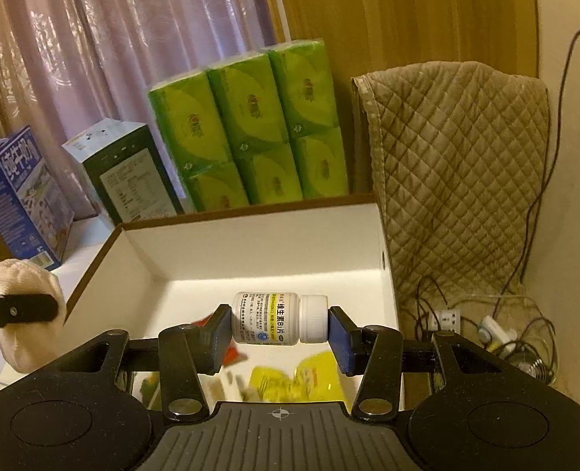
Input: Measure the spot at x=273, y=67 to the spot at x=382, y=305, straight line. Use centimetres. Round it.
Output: That's roughly 33 centimetres.
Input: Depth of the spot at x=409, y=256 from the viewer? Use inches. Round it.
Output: 25 inches, roughly.
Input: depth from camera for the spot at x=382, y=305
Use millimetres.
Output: It's about 364 millimetres away.
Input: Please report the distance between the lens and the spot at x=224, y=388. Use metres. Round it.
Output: Looks like 0.32 metres.
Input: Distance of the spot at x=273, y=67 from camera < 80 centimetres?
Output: yes
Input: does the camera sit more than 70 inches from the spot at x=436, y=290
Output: no
